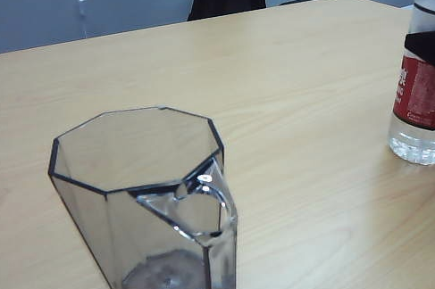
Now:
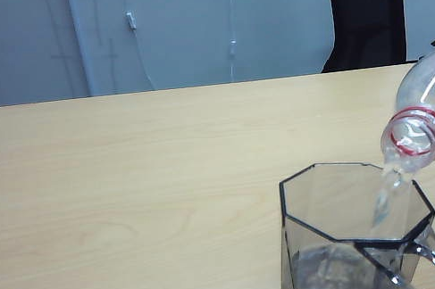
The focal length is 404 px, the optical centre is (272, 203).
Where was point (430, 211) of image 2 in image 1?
[219, 147]
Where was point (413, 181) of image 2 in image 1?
[208, 120]
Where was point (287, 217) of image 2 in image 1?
[55, 176]
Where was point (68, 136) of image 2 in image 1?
out of view
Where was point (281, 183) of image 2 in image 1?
[55, 140]
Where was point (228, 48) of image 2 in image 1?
[77, 8]
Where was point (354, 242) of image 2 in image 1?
[127, 191]
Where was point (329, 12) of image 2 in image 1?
out of view
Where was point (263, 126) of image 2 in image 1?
[100, 86]
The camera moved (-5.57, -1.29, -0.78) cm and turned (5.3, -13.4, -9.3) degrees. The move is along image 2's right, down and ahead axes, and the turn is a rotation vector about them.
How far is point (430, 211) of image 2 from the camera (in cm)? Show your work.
Same point in image 1: (219, 147)
Lens distortion: small
Corrected for the turn = (219, 147) rotated by (-5.3, 13.4, 9.3) degrees = (320, 185)
Shift in x = 320 - 430 = -110 px
Pixels from centre = 320 - 272 = 48 px
Depth = (focal length · move right - pixels from centre · move ahead) / shift = (404 · (-5.57) - 48 · (-0.78)) / (-110) = (-2250.28 - (-37.44)) / (-110) = -2212.84 / (-110) = 20.1 cm
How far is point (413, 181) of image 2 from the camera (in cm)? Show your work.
Same point in image 1: (208, 120)
Lens distortion: small
Corrected for the turn = (208, 120) rotated by (-5.3, 13.4, 9.3) degrees = (314, 157)
Shift in x = 314 - 413 = -99 px
Pixels from centre = 314 - 272 = 42 px
Depth = (focal length · move right - pixels from centre · move ahead) / shift = (404 · (-5.57) - 42 · (-0.78)) / (-99) = (-2250.28 - (-32.76)) / (-99) = -2217.52 / (-99) = 22.4 cm
